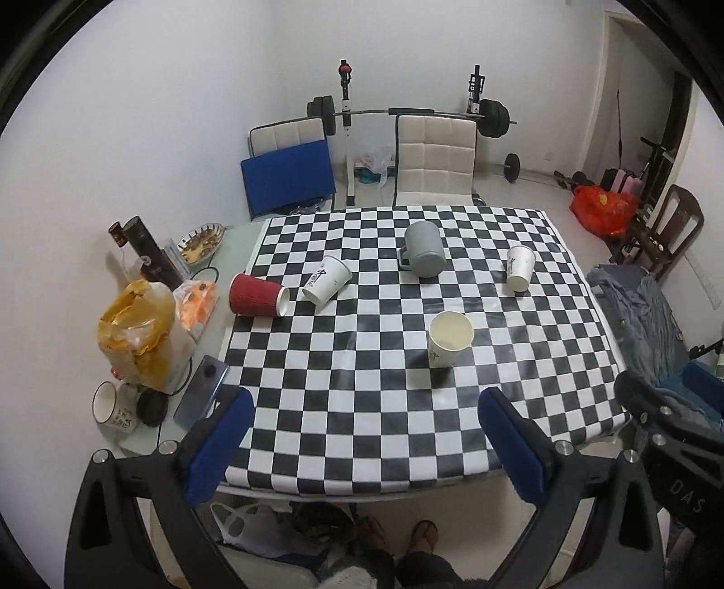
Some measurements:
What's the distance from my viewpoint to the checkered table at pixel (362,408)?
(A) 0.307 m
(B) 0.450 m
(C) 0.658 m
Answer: (B)
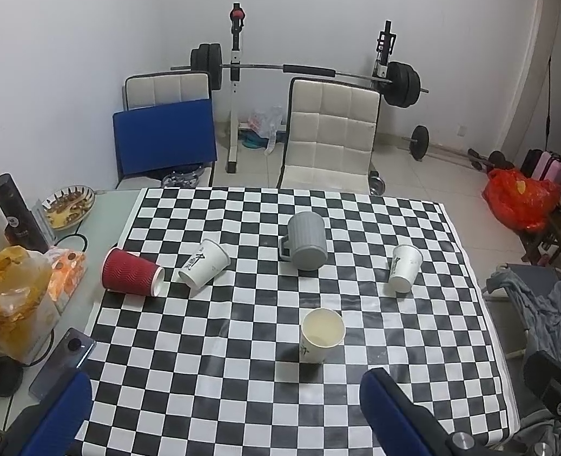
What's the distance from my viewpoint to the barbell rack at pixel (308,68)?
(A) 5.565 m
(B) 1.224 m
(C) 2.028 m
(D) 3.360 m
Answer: (C)
